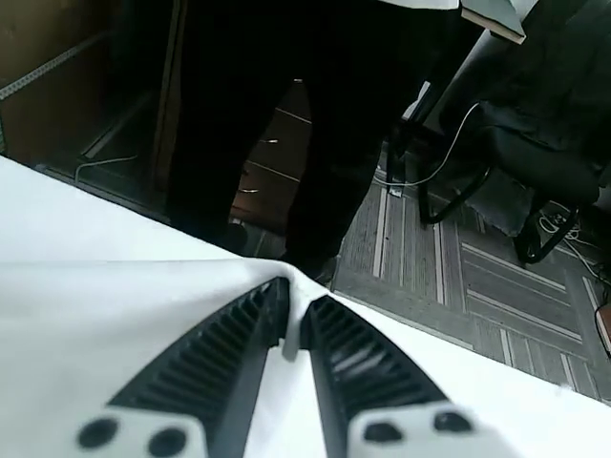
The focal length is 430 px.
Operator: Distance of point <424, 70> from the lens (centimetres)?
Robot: ~62 centimeters
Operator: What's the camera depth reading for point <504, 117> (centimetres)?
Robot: ~143 centimeters
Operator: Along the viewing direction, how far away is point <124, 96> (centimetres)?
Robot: ~141 centimeters
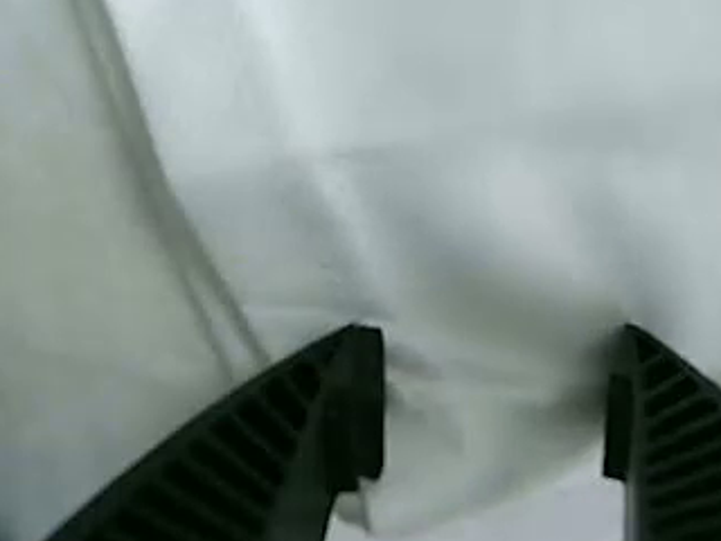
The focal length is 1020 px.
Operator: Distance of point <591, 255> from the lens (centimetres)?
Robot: ~12 centimeters
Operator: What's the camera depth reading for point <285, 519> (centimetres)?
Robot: ~10 centimeters
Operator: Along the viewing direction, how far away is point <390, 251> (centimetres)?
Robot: ~12 centimeters
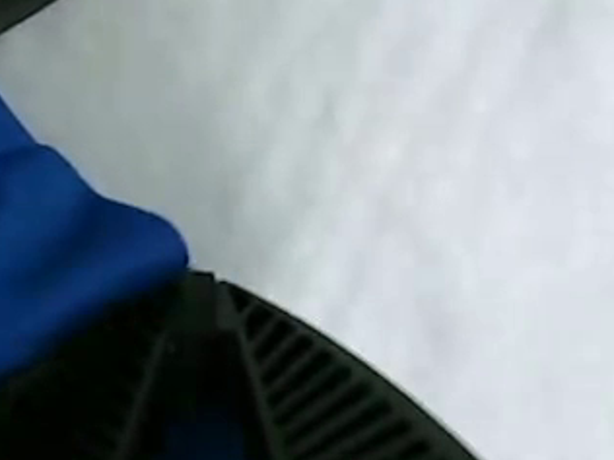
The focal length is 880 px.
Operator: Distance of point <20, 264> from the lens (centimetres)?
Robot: ~11 centimeters
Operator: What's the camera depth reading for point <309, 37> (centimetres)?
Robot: ~12 centimeters
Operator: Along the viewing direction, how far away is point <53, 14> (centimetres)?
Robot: ~12 centimeters
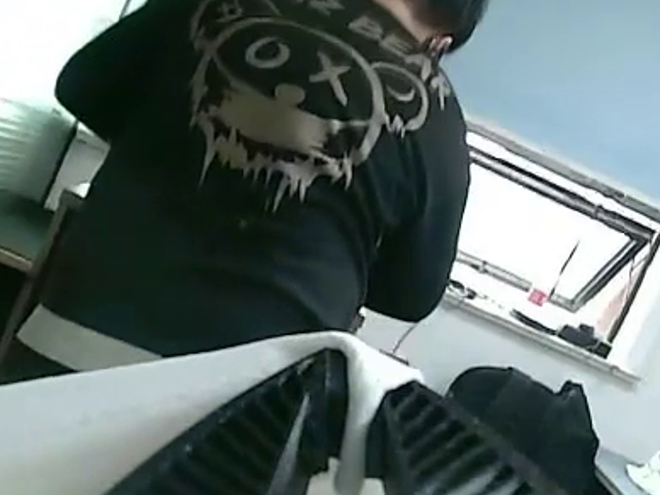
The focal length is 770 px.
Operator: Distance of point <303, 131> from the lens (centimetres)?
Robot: ~86 centimeters
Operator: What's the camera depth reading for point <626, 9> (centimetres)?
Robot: ~214 centimeters
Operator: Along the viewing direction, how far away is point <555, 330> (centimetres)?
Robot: ~224 centimeters
